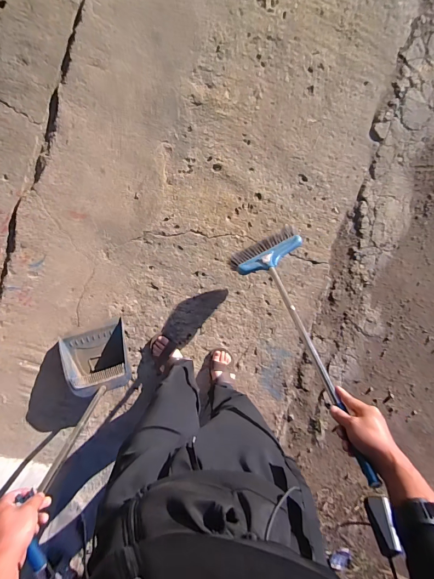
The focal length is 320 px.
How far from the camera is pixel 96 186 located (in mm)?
1277

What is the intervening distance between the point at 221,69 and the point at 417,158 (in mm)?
1004

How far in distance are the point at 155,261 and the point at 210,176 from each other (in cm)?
43.1

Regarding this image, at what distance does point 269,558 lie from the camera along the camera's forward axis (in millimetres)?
310

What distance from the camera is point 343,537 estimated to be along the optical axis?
159.1 centimetres

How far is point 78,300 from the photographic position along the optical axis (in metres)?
1.311

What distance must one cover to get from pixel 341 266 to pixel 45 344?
53.29 inches

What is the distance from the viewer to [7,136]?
1264 millimetres

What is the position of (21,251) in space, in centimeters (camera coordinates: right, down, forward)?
(-77.1, -15.0, 125.8)

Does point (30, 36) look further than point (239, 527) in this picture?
Yes

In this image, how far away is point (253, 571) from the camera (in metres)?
0.298

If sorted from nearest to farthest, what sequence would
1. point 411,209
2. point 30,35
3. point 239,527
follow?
1. point 239,527
2. point 30,35
3. point 411,209

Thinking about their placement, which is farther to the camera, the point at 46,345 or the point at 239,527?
the point at 46,345

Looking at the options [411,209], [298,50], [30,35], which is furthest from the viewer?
[411,209]

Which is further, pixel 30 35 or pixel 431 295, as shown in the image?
pixel 431 295

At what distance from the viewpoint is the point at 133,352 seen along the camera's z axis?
1360 mm

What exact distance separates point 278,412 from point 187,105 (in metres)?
1.420

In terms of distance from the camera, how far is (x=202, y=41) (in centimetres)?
131.1

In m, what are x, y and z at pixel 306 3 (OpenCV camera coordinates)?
(0.387, -1.238, 1.381)

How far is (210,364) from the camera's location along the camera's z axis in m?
1.420

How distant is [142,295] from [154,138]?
2.128 ft

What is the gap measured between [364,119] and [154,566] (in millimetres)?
1730

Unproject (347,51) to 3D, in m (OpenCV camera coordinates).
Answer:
(0.587, -1.070, 1.435)
